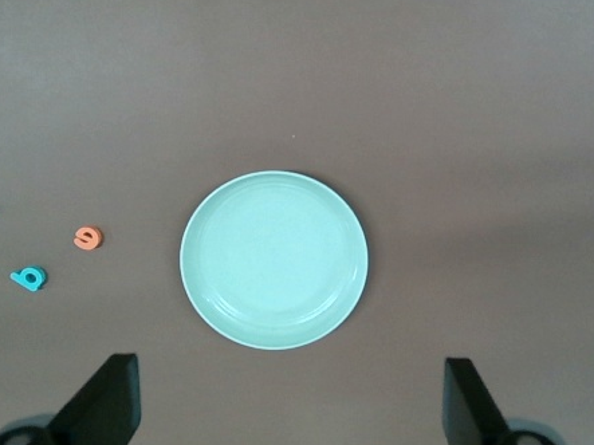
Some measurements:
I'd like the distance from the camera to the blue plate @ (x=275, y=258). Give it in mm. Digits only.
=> 568
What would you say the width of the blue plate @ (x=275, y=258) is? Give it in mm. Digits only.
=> 197
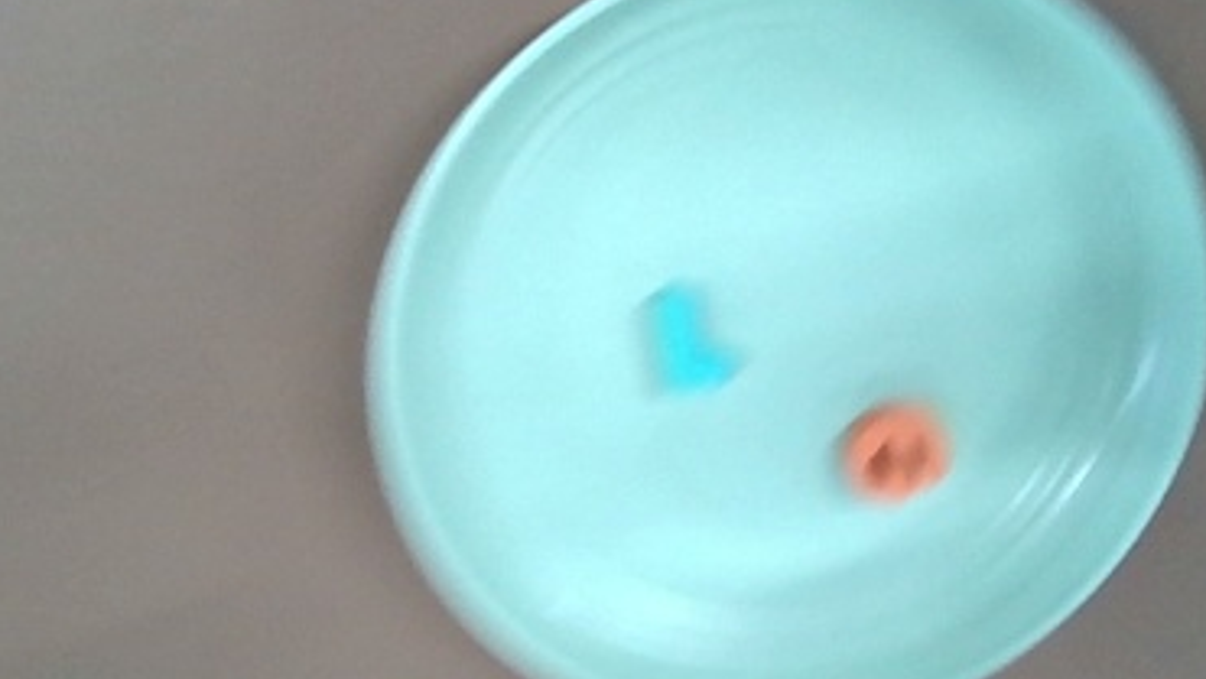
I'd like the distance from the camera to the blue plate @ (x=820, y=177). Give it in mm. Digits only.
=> 298
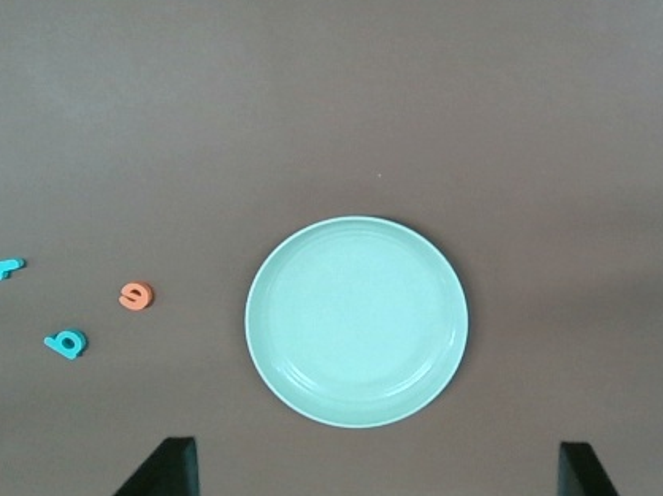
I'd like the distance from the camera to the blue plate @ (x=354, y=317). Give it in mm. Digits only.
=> 567
